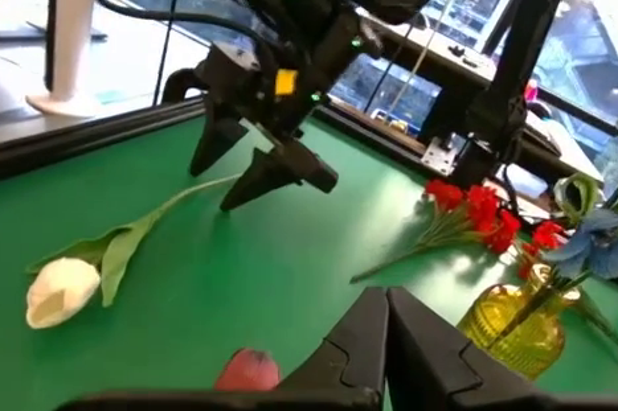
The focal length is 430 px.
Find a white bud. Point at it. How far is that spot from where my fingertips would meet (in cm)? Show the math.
Where the fingertips would meet: pixel (382, 306), depth ≈ 11.0 cm
White bud: pixel (66, 282), depth ≈ 24.0 cm
Forward = object depth - fingertip depth = 24.0 - 11.0 = 13.0 cm
Right of the fingertips ≈ -16.6 cm
Down from the fingertips ≈ 1.0 cm
Straight-line distance = √(forward² + right² + down²) = √(13.0² + (-16.6)² + 1.0²) = 21.1 cm
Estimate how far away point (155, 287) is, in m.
0.329
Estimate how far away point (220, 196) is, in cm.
46.0
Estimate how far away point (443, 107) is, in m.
1.061
